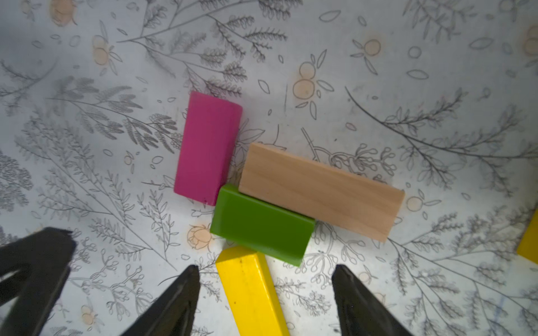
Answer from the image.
<question>Along its longest axis, how long is the short green block at (261, 225)? Answer in a sentence.</question>
<answer>Measured end to end, the short green block at (261, 225) is approximately 6.0 cm.</answer>
<question>Range to the short green block at (261, 225)? Answer in a sentence.</question>
<answer>The camera's distance to the short green block at (261, 225) comes out to 11.6 cm.</answer>
<question>In this image, is the short green block at (261, 225) narrower than 6 cm?</question>
<answer>yes</answer>
<question>The long yellow block at (251, 290) — depth? Answer in a sentence.</question>
<answer>The range from the camera to the long yellow block at (251, 290) is 12.3 cm.</answer>
<question>How much is the distance from the long tan wood block at (320, 191) to the short magenta block at (208, 149)? Answer in a sentence.</question>
<answer>Taking depth into account, the long tan wood block at (320, 191) and the short magenta block at (208, 149) are 7.0 cm apart.</answer>
